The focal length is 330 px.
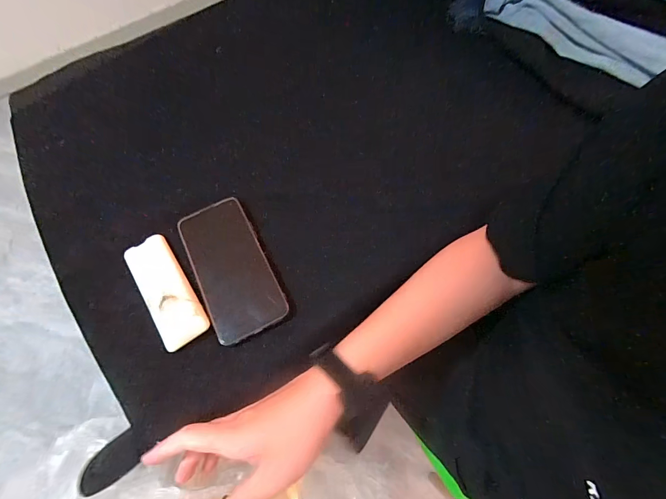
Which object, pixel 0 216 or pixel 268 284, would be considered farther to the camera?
pixel 0 216

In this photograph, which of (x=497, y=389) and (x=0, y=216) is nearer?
(x=497, y=389)

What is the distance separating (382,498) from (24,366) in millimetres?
1181

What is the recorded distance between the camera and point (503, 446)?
0.409m

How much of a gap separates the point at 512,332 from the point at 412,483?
0.688 m

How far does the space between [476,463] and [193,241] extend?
0.439m

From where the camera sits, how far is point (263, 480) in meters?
0.251

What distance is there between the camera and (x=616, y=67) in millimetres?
415

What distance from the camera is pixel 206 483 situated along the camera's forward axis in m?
0.313

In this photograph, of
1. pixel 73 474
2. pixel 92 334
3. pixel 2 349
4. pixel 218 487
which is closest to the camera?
pixel 218 487

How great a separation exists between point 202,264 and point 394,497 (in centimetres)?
87.8

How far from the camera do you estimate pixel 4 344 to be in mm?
1089

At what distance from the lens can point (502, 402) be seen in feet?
1.408

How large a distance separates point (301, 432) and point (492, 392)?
298 mm

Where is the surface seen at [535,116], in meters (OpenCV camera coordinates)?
(0.292, -0.191, 0.476)

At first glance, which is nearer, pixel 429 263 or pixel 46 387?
pixel 429 263

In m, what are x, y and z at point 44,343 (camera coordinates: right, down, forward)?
(-0.941, 0.306, 1.077)

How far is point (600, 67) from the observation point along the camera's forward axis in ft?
1.395

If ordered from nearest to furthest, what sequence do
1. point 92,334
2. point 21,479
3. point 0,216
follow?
point 92,334 → point 21,479 → point 0,216

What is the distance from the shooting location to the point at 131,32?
185.4 centimetres

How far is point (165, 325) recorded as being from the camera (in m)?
0.329

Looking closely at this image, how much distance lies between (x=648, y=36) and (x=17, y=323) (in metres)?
1.669

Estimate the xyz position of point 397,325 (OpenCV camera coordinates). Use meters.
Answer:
(0.060, 0.071, 0.309)
